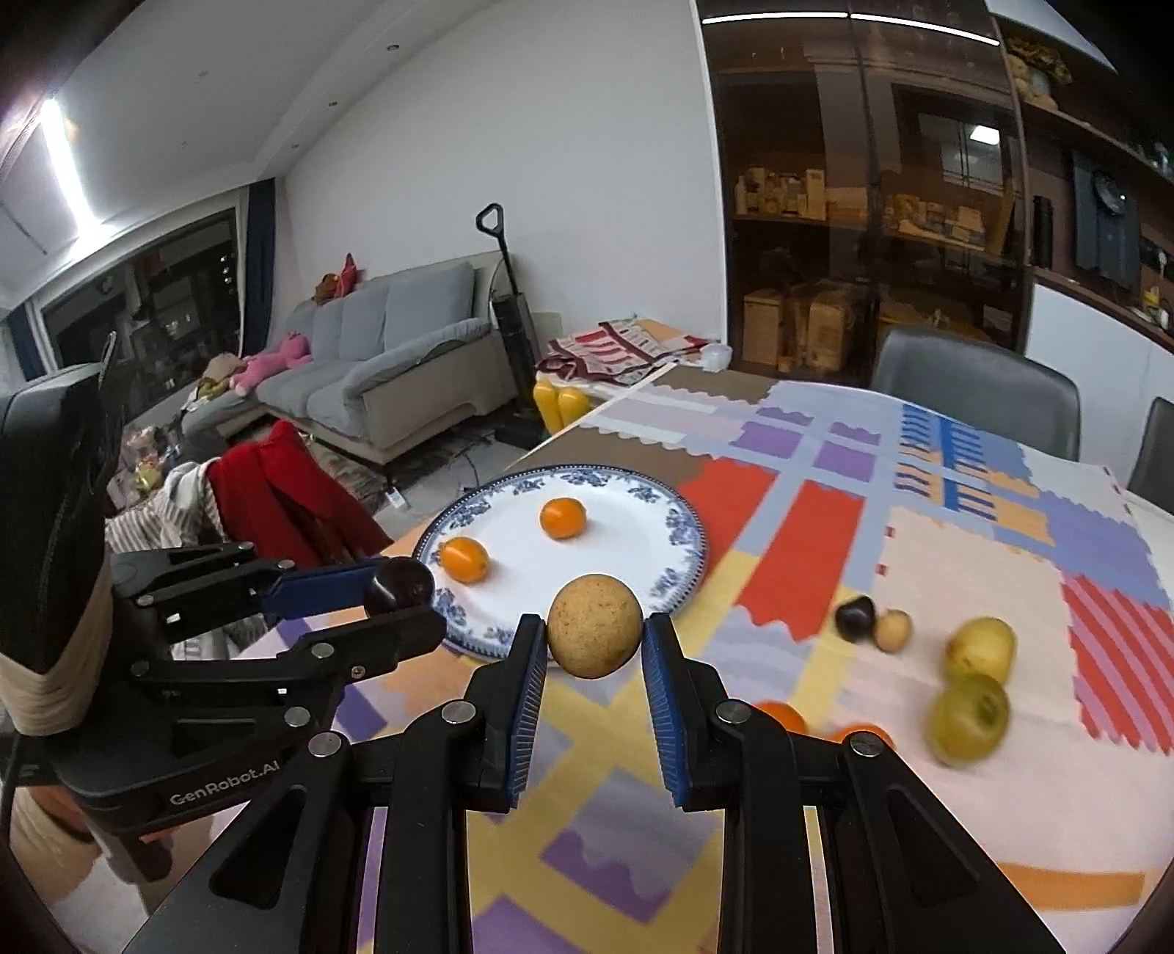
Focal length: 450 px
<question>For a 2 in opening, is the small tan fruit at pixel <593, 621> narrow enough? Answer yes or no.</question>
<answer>yes</answer>
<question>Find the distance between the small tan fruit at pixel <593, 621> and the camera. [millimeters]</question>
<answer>113 mm</answer>
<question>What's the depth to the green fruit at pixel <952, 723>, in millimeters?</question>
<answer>147 mm</answer>
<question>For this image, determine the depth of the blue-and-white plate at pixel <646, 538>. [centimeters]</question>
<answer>33.8 cm</answer>
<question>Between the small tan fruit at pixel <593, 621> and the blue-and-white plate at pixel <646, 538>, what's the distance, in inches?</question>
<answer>9.0 in</answer>
